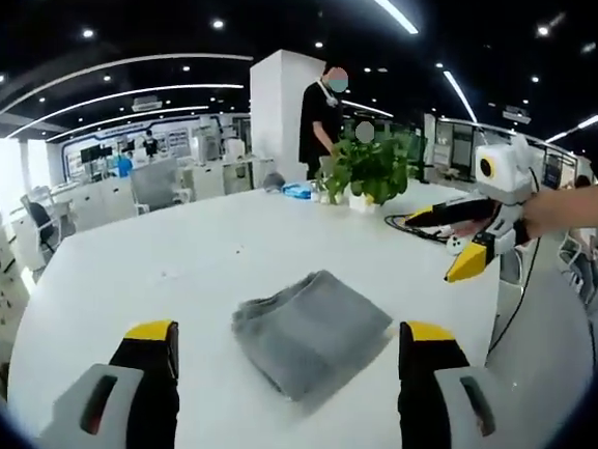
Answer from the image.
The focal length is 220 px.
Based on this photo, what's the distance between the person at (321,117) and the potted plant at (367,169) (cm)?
My estimate is 113.8 cm.
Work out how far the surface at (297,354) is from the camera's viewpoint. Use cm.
It's roughly 26.4 cm from the lens.
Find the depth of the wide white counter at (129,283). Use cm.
The depth is 39.1 cm.
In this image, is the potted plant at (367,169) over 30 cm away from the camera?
Yes
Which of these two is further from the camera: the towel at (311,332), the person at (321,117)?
The person lies farther out.
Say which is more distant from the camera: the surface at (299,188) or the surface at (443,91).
The surface at (443,91), by depth.
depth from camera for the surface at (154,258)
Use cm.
Depth: 50.7 cm.
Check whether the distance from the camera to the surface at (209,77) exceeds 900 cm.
No
